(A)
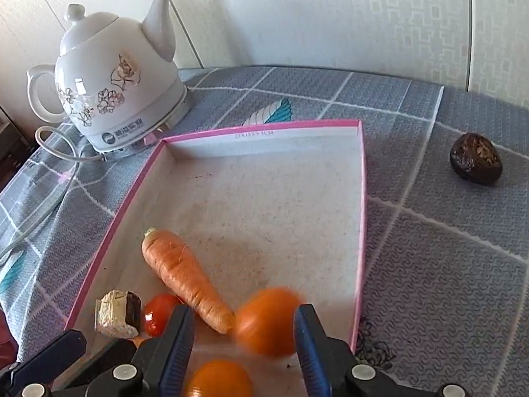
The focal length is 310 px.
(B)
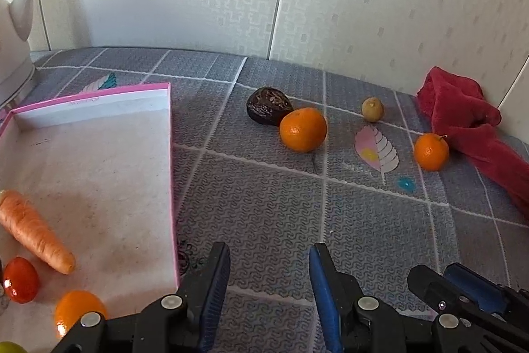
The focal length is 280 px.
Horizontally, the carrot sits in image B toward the left.
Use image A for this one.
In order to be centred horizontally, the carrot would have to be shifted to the right.
